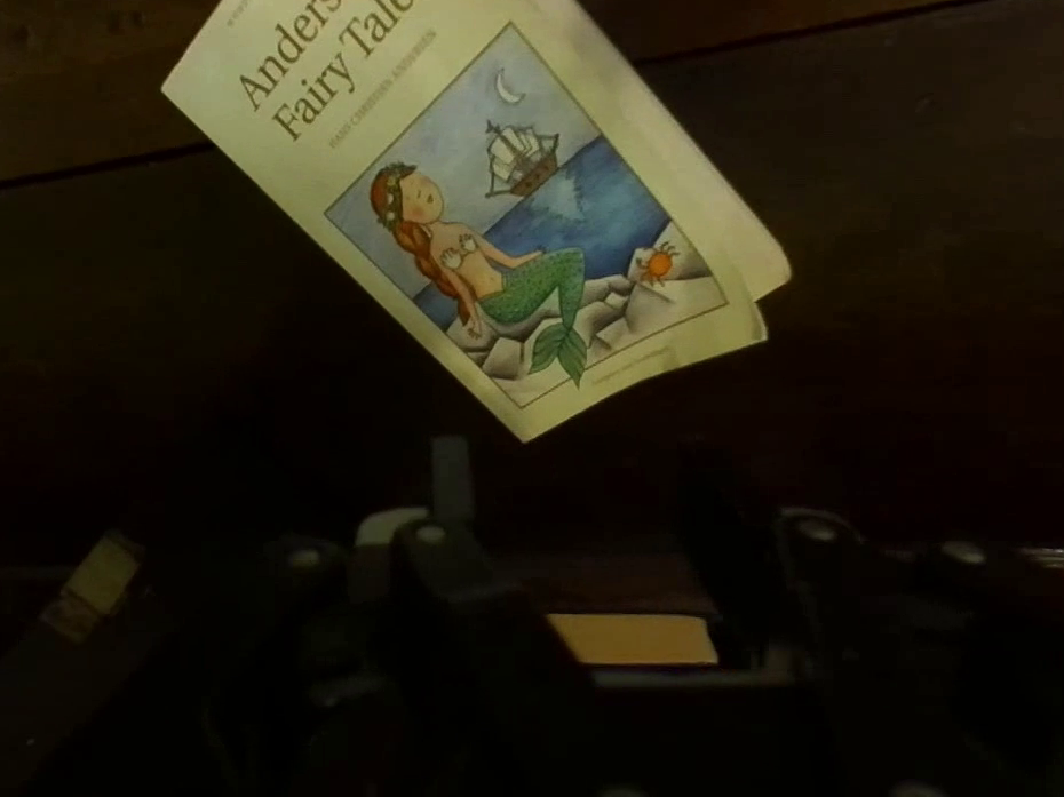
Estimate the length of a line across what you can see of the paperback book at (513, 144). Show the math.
True size ≈ 12.8 cm
Opposite edges: (369, 293), (610, 46)
Size in the image = √((610 − 369)² + (293 − 46)²) = 345 px
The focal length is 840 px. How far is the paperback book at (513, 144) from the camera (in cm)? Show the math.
Depth = focal length × true size / size in the image = 840 × 12.8 / 345 = 31.2 cm
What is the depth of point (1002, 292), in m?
0.302
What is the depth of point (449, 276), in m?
0.325
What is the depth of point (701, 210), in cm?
28.9
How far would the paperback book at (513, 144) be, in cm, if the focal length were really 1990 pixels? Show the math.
Depth = focal length × true size / size in the image = 1990 × 12.8 / 345 = 73.8 cm
